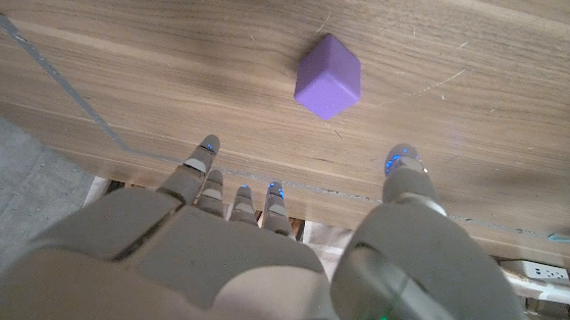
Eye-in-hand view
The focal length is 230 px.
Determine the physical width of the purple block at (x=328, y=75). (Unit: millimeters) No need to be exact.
roughly 57 millimetres
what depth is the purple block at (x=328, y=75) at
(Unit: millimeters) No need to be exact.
About 173 millimetres.
